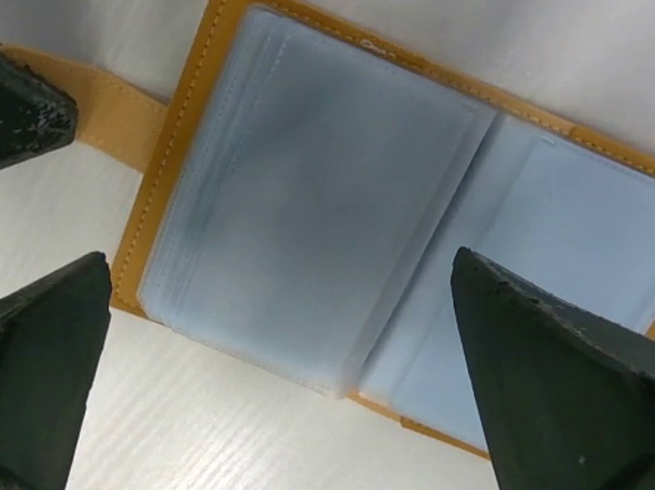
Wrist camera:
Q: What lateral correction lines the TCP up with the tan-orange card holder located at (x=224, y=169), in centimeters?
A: From here, 1.6 centimeters left.
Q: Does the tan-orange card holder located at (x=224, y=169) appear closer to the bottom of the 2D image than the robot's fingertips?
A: No.
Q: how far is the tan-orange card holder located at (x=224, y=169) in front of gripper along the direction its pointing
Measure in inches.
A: 1.0 inches more.
